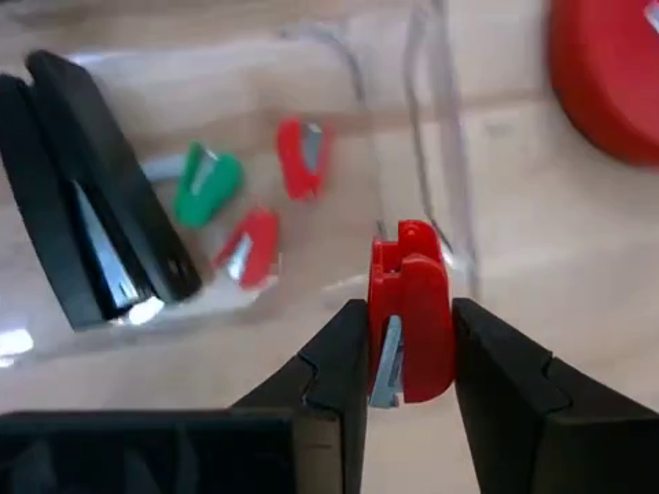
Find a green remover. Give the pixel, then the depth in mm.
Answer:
(206, 185), 215 mm

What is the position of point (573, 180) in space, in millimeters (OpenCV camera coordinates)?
(133, -37, 232)

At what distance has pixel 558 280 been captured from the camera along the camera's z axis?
0.782ft

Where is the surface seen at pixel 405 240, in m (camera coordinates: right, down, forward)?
(0.016, -0.001, 0.093)

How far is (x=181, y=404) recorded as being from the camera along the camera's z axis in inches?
9.83

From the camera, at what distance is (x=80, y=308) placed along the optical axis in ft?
0.691

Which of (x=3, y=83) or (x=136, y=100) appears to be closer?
(x=3, y=83)

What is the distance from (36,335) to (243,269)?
4.75 inches

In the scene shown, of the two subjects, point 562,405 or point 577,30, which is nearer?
point 562,405

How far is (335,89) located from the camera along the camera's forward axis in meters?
0.229

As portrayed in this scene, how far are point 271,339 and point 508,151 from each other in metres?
0.163

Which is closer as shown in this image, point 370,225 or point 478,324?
point 478,324

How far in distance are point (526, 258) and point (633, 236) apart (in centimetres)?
6.3

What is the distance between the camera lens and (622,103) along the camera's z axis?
7.94 inches

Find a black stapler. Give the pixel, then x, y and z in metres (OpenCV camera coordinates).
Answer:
(77, 206), at (-0.113, -0.018, 0.210)

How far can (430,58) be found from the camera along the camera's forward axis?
0.226m

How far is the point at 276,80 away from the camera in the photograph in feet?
0.751

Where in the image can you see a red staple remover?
(415, 275)

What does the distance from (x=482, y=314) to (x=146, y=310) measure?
0.198 m

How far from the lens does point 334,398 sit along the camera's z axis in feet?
0.203
